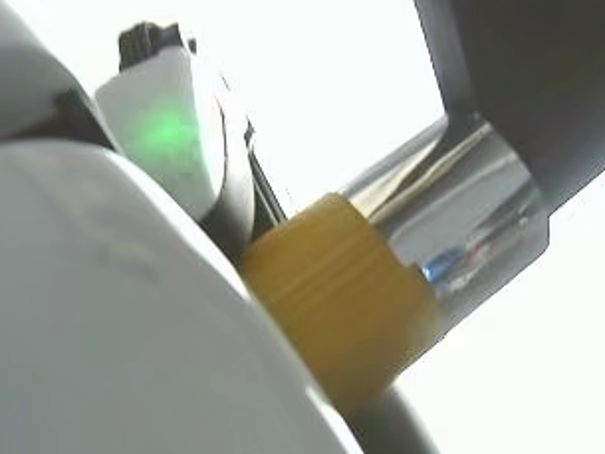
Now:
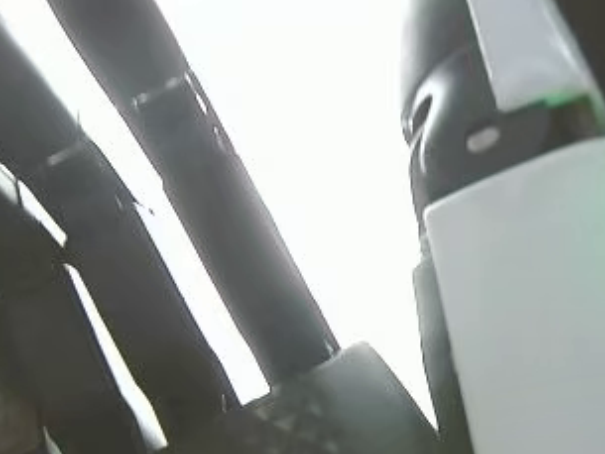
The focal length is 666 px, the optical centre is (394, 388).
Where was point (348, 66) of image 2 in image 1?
out of view
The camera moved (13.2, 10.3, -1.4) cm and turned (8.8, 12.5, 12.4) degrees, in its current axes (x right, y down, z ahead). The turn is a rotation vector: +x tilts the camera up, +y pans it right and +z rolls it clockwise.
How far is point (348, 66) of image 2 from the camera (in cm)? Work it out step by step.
Match in image 1: out of view, so can't triangulate
Depth by eye ≈ 47.4 cm
